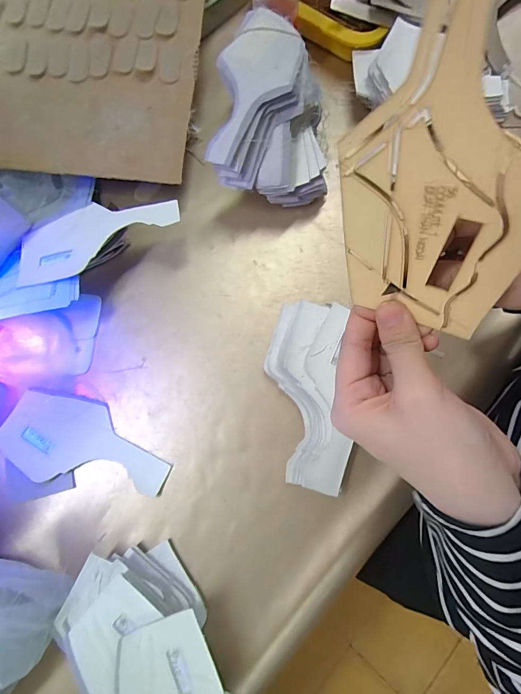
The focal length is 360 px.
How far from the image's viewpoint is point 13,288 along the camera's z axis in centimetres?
34.9

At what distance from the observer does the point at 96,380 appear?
359 millimetres

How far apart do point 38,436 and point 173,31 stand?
1.518 ft

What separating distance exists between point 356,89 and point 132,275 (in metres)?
0.34

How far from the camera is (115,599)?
0.938 ft

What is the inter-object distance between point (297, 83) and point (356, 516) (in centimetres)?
41.0

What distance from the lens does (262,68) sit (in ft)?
1.11

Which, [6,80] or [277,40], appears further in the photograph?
[6,80]

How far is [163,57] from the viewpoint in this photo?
397 millimetres

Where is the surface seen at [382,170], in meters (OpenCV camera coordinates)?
(0.053, -0.076, 0.153)

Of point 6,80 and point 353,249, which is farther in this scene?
point 6,80

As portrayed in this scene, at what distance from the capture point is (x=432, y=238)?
0.16 metres

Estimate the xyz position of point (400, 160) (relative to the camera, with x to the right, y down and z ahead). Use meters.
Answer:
(0.058, -0.078, 0.149)

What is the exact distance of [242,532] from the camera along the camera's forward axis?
0.33 meters

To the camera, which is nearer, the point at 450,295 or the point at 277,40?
the point at 450,295

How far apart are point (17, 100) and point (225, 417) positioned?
41.2cm

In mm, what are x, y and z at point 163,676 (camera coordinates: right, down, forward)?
(-75, 253, 274)

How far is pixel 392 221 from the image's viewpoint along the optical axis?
0.17m

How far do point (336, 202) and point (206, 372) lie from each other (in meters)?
0.24

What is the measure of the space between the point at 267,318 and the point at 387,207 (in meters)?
0.22

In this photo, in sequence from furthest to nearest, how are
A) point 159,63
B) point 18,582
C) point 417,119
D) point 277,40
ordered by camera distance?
1. point 159,63
2. point 277,40
3. point 18,582
4. point 417,119

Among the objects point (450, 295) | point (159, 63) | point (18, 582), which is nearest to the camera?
point (450, 295)

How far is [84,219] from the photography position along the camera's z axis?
36.1 centimetres
